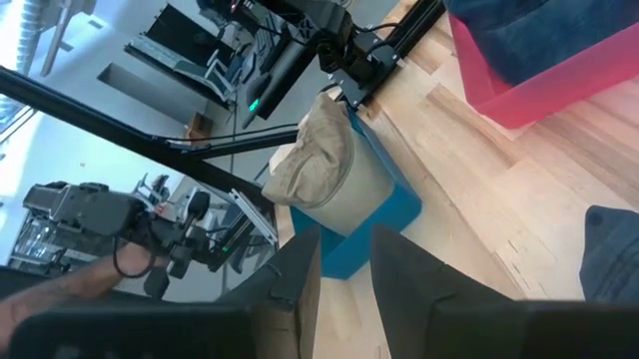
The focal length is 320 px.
Q1. depth from camera for pixel (444, 111)
Use inches.
A1. 18.3 inches

Q2. Please report the distance between the lens and pixel (162, 57). Use inches.
A2. 170.0 inches

Q3. camera to pixel (588, 259) distance pls
Use inches.
A3. 9.2 inches

